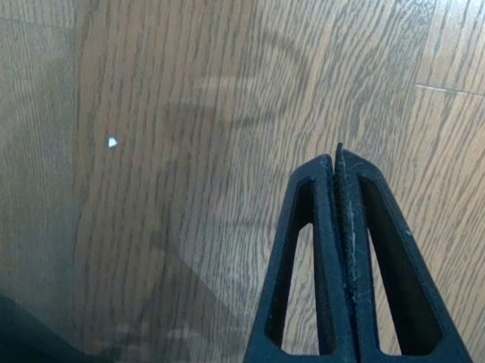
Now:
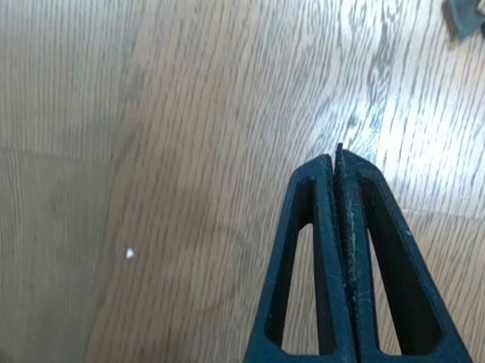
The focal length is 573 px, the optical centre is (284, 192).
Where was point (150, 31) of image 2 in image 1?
out of view
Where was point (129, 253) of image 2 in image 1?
[111, 141]
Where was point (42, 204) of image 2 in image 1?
out of view
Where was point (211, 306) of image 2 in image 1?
[216, 203]
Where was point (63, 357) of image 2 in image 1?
[50, 254]
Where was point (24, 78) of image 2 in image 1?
out of view
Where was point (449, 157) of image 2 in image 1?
out of view
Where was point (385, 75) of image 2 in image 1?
out of view
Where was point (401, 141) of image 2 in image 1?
out of view
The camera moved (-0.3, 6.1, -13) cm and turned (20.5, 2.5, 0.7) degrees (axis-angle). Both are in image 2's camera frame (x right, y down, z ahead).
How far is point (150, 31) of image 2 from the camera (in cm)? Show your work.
Match in image 1: out of view, so can't triangulate
Estimated depth ≈ 54.5 cm
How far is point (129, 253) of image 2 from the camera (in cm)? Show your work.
Match in image 1: (111, 141)
Lens distortion: small
Corrected for the turn = (111, 141) rotated by (-20.5, -2.5, -0.7) degrees = (77, 353)
Disparity in y = 353 - 253 = 100 px
Pixels from centre = 353 - 192 = 161 px
Depth = (focal length × move down - pixels from centre × move ahead) / disparity = (573 × 6.1 - 161 × (-13)) / 100 = (3495.3 - (-2093)) / 100 = 5588.3 / 100 = 55.9 cm
